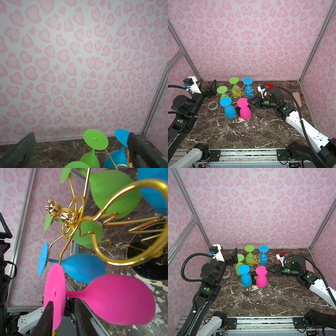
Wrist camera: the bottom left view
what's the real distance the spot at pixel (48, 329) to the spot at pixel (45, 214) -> Straight line: 693 mm.
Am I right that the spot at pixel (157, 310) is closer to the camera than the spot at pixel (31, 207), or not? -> Yes
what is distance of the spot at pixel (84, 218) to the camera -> Close to 107 mm.
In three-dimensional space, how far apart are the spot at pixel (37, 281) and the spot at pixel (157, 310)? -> 693 mm or so.
